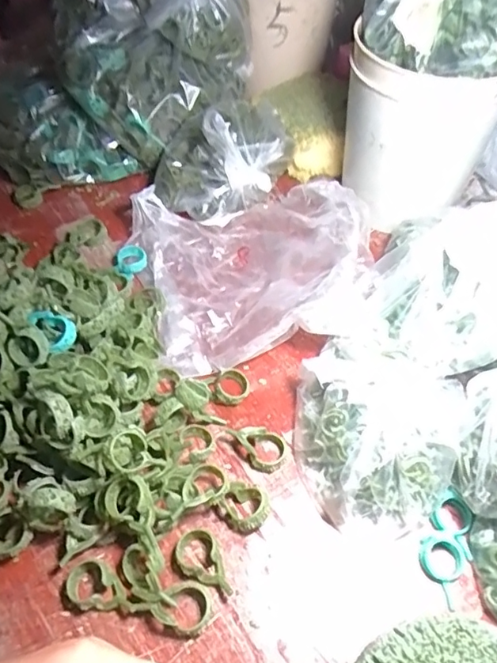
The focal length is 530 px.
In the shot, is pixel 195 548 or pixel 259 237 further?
pixel 259 237

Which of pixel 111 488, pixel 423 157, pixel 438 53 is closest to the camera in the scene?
pixel 111 488

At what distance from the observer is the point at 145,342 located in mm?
336

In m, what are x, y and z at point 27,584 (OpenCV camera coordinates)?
(-0.117, 0.133, 0.280)

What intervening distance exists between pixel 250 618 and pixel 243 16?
447 mm

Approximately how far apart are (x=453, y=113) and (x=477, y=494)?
23.9 cm

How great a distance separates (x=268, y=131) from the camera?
0.42 m

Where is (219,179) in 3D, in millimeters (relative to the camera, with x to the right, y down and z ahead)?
(-23, -120, 421)

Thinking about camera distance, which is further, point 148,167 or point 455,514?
point 148,167

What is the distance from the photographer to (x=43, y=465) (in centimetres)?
29.6

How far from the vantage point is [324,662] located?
25.9 cm

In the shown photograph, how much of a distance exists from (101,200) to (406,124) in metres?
0.26

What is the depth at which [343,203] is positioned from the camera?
40.0 centimetres

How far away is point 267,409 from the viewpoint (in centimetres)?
34.2

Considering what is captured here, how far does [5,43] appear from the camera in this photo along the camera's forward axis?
62.5cm

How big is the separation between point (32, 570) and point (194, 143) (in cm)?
31.7

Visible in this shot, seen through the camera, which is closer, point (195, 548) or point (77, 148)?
point (195, 548)

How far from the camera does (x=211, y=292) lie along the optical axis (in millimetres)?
396

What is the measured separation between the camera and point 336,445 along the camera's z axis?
0.30 m

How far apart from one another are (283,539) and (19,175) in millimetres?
374

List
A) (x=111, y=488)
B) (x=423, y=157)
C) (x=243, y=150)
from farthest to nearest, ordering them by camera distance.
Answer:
1. (x=243, y=150)
2. (x=423, y=157)
3. (x=111, y=488)

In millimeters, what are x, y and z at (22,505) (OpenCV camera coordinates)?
(-116, 90, 273)

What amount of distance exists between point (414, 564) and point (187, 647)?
0.413ft
